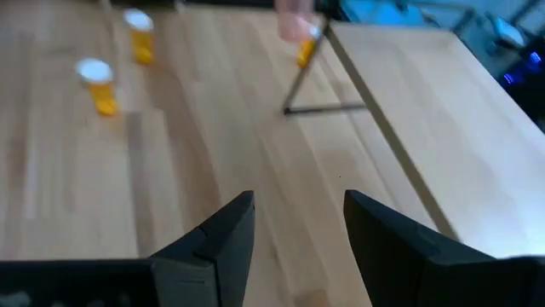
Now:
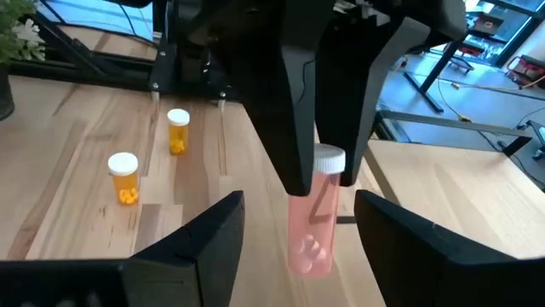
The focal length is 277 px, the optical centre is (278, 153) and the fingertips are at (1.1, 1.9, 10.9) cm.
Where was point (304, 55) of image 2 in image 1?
out of view
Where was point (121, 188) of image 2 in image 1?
[98, 99]
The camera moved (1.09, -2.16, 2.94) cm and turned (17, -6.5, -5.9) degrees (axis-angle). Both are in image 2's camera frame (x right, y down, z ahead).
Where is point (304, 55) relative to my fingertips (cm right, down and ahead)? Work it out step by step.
Match in image 1: out of view, so can't triangulate
Depth ≈ 9.0 cm
Right of the camera = (x - centre x) × depth / focal length = (304 - 278) × 9.0 / 277 = 0.8 cm
Down from the camera = (y - centre y) × depth / focal length = (55 - 153) × 9.0 / 277 = -3.2 cm
Offset = (right, down, depth) - fingertips = (0.8, -3.2, 9.0) - (1.1, 1.9, 10.9) = (-0.3, -5.1, -1.9) cm
Between the fingers? no
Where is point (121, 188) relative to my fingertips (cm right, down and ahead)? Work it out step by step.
Match in image 1: (98, 99)
Lens distortion: small
Corrected for the turn = (98, 99) rotated by (-17, 6.5, 5.9) degrees = (145, 167)
Parallax in x = 145 - 121 = 24 px
Pixels from centre = 145 - 278 = -133 px
Depth = (focal length × move right - pixels from centre × move ahead) / parallax = (277 × 1.09 - (-133) × 2.94) / 24 = (301.93 - (-391.02)) / 24 = 692.95 / 24 = 28.9 cm
Right of the camera ≈ -16.6 cm
Down from the camera ≈ 3.7 cm
Offset = (right, down, depth) - fingertips = (-16.6, 3.7, 28.9) - (1.1, 1.9, 10.9) = (-17.7, 1.8, 18.0) cm
Between the fingers? no
